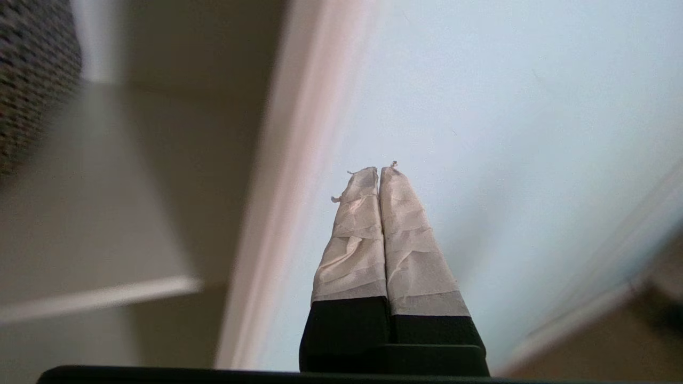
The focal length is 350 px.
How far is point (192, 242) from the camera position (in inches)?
14.88
